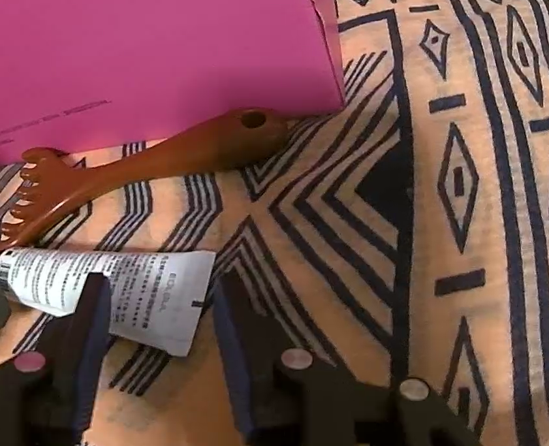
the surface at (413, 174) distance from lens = 0.129 m
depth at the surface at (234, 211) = 0.146 m
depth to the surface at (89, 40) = 0.124 m
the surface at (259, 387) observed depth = 0.078 m
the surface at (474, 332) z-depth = 0.100 m
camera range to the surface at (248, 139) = 0.145 m
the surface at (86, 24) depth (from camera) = 0.117 m
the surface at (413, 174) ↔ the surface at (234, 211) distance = 0.065 m
